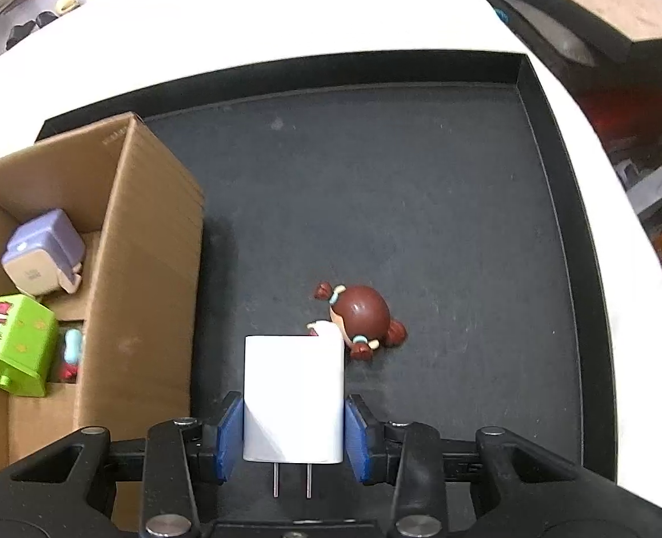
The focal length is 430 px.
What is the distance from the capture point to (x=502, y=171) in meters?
0.265

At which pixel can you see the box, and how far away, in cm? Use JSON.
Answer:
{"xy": [145, 277], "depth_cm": 17.9}

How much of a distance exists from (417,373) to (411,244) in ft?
0.249

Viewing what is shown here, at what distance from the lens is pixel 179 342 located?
199 millimetres

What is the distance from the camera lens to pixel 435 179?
0.876ft

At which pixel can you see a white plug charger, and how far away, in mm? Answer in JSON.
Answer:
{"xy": [294, 398], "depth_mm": 127}

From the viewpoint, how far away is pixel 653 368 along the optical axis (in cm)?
19.6

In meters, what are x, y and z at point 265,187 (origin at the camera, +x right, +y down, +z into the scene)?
(-0.043, -0.055, 0.279)

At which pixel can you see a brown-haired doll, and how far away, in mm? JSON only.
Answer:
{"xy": [359, 321], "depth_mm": 209}

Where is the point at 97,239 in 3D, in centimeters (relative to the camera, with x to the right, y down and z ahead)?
(-16.5, -2.4, 27.1)

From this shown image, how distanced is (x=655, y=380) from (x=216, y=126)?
350 millimetres

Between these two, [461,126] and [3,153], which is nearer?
[461,126]

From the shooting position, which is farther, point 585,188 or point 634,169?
point 634,169

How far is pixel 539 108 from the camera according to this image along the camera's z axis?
260 millimetres

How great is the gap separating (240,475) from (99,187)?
0.190 metres

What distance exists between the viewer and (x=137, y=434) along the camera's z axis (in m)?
0.155

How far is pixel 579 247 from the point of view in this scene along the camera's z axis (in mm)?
221

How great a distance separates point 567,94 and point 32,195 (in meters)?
0.412

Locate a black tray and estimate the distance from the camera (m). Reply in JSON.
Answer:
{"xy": [396, 182], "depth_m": 0.269}

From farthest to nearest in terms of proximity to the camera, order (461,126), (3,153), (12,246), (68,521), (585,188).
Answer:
1. (3,153)
2. (461,126)
3. (585,188)
4. (12,246)
5. (68,521)

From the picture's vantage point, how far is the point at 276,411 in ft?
0.413
